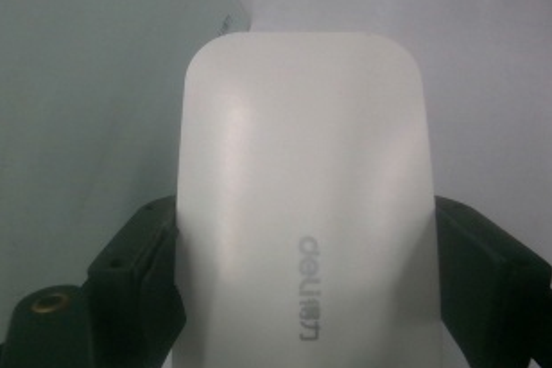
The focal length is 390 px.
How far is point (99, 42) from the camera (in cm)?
13.1
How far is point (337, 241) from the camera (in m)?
0.08
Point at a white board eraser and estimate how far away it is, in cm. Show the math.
Location: (307, 254)
Edges: (178, 223), (432, 223)
Span in pixels = 432 - 178 = 254 px
True span: about 5.7 cm
Distance = focal length * true span / span in pixels = 390 * 5.7 / 254 = 8.8 cm
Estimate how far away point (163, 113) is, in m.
0.16
